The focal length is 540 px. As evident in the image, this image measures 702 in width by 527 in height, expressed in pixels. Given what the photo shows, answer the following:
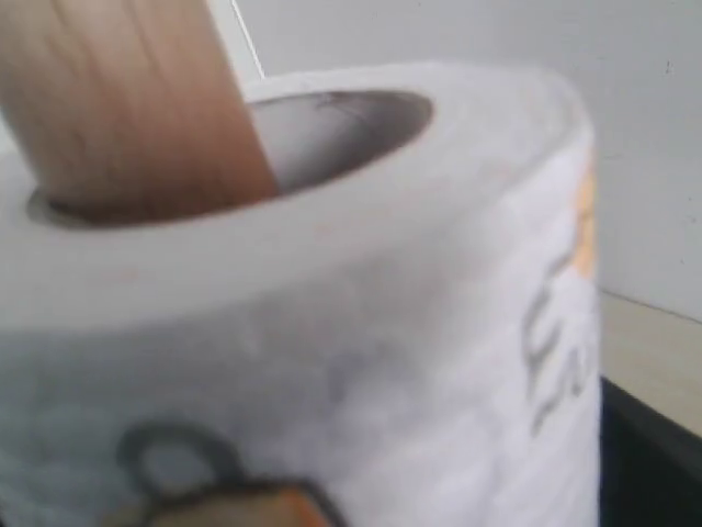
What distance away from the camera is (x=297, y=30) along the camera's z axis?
0.581 m

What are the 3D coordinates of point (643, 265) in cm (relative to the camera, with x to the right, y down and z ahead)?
(21.7, 1.8, 40.2)

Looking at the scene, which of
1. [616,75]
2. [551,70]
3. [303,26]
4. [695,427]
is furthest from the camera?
[303,26]

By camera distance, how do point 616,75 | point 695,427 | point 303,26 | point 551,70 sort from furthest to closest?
point 303,26 > point 551,70 > point 616,75 > point 695,427

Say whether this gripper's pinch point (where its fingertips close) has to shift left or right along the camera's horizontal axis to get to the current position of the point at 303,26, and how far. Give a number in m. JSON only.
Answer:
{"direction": "left", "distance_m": 0.048}

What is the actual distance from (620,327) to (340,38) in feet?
1.170

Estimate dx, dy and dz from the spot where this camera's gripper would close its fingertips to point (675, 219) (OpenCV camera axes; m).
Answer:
(0.216, -0.046, 0.241)

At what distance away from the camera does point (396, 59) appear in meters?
0.485

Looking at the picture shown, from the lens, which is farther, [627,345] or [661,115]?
[627,345]

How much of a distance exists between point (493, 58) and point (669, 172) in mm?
145

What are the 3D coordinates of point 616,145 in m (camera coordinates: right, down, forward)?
(0.179, -0.064, 0.365)

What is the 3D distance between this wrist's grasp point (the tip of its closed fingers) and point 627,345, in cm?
32.6

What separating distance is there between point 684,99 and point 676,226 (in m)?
0.091

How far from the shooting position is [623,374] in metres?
0.358

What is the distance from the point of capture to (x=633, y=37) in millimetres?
317

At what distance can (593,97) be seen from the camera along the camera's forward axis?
359 mm

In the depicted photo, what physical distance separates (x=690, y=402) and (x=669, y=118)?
0.170 metres

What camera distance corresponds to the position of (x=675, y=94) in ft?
1.041

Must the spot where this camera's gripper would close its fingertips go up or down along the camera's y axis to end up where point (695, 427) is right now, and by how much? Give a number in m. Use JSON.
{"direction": "down", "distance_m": 0.074}

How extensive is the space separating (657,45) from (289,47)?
40.2 centimetres

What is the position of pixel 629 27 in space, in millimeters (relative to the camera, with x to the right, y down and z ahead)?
(162, -123, 316)

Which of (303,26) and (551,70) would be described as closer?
(551,70)

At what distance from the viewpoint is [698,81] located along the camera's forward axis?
30.3 cm

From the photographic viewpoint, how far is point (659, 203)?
36.4cm

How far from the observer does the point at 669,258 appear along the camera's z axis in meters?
0.382

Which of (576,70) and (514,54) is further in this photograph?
(514,54)

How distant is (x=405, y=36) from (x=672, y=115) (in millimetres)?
224
